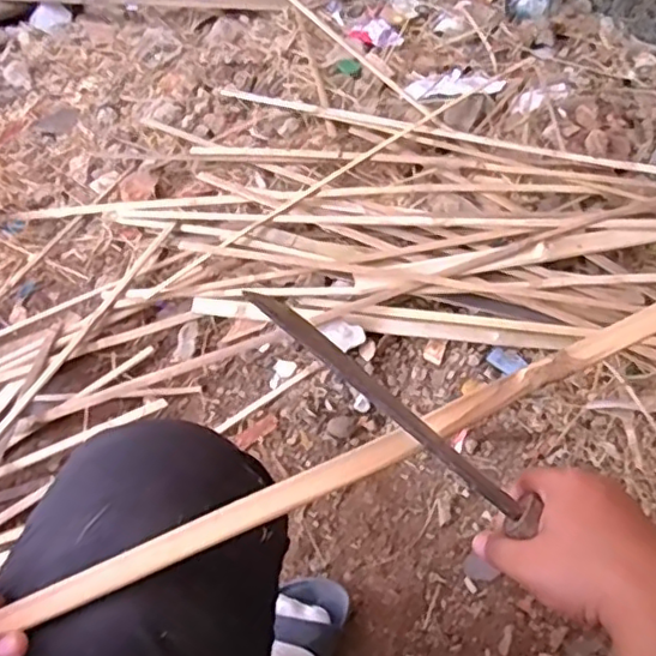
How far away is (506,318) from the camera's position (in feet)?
3.221

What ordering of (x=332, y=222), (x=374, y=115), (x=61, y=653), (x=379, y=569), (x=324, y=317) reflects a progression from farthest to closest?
(x=374, y=115) > (x=332, y=222) > (x=324, y=317) > (x=379, y=569) > (x=61, y=653)

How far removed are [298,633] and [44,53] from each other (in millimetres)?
1226

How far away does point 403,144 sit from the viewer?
118.0cm

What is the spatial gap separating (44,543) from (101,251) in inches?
30.88

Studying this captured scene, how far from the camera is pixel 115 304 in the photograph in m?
1.065

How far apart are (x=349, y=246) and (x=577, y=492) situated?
0.725 m

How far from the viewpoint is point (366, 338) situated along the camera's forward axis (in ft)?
3.290

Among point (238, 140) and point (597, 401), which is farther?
point (238, 140)

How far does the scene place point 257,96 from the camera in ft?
4.351

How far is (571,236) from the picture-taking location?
0.999 m

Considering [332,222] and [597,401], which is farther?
[332,222]

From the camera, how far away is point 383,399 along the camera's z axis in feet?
1.406

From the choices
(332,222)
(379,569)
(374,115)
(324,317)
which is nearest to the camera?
(379,569)

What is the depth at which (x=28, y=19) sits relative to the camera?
148.9cm

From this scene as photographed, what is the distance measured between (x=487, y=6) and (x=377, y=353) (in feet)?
2.837

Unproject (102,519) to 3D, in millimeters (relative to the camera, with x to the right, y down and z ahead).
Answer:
(-140, 121, 449)

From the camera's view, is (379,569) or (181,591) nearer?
(181,591)

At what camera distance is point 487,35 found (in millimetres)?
1385

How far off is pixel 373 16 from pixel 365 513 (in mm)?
1019

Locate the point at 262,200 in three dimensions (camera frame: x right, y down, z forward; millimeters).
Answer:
(-103, -205, 1148)

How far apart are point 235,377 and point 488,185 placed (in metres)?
0.502

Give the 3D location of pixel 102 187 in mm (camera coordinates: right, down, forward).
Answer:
(-384, -241, 1253)
